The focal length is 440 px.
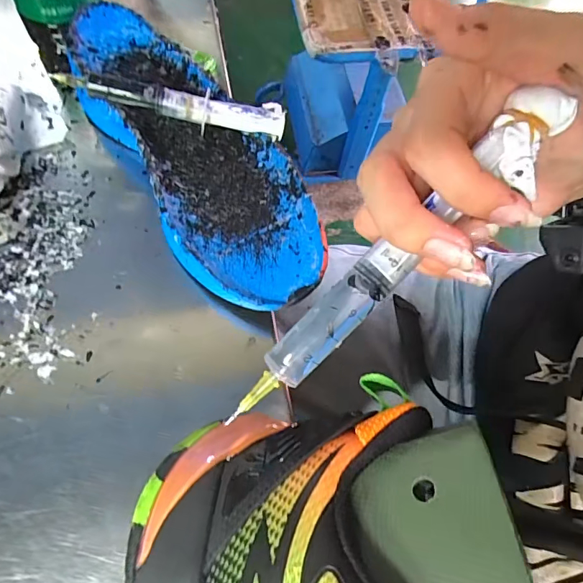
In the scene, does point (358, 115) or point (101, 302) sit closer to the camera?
point (101, 302)

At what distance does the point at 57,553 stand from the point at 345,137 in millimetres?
1016

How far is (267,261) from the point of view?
28.5 centimetres

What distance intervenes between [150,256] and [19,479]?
0.483 ft

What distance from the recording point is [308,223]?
0.977 feet

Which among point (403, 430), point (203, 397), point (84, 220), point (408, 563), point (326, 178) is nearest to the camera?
point (408, 563)

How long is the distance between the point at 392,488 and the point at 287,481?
0.038 meters

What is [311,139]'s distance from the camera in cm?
108.5

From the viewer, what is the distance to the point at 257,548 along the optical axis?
0.154 m

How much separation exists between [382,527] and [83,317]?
211 millimetres

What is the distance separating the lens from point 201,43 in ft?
1.364

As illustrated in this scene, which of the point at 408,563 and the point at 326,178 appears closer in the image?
the point at 408,563

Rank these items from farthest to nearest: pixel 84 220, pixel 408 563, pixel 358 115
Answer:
pixel 358 115
pixel 84 220
pixel 408 563

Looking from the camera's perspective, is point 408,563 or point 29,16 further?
point 29,16

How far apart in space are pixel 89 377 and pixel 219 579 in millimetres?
149

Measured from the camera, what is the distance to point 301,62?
1.144 metres

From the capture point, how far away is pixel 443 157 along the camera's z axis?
14.5cm

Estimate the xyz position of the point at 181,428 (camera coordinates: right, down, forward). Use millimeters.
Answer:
(-64, 80, 256)

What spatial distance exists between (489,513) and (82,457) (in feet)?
0.670

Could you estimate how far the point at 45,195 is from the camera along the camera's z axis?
30.7cm

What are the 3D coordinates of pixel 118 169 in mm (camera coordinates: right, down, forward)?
(-129, -91, 325)

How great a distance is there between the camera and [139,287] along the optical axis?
28.6cm

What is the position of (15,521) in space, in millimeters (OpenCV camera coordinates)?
(-142, 118, 224)
